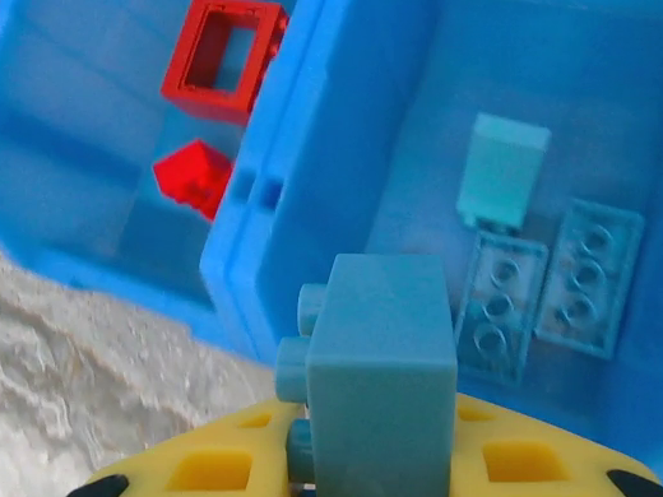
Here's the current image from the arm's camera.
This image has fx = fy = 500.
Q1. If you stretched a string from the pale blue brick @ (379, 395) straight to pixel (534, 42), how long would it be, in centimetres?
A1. 25.7 centimetres

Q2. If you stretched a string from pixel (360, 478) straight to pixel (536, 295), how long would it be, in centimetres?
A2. 17.7 centimetres

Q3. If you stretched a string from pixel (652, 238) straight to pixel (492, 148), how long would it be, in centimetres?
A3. 7.5 centimetres

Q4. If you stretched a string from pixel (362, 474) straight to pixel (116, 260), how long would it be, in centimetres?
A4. 27.8 centimetres

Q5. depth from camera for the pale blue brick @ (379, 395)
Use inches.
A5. 2.5 inches

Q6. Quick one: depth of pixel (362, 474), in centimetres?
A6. 6.8 centimetres

